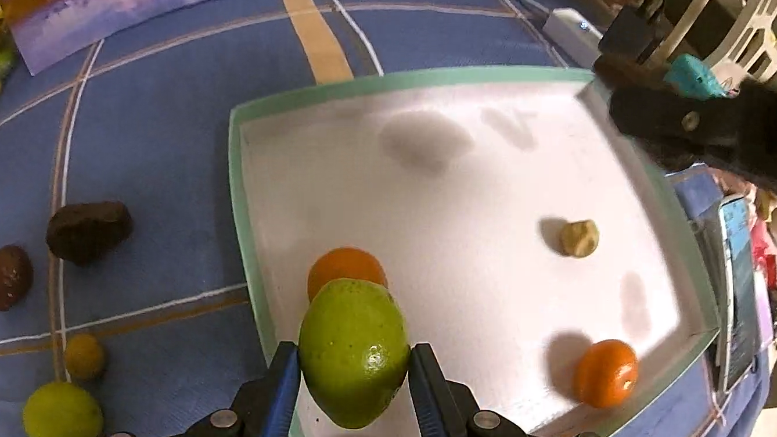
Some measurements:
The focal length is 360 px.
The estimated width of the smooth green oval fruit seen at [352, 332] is 3.4 centimetres.
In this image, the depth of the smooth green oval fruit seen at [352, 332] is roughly 10.3 centimetres.
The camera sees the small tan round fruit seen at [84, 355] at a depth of 14.0 centimetres.
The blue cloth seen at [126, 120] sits 20.5 centimetres from the camera.
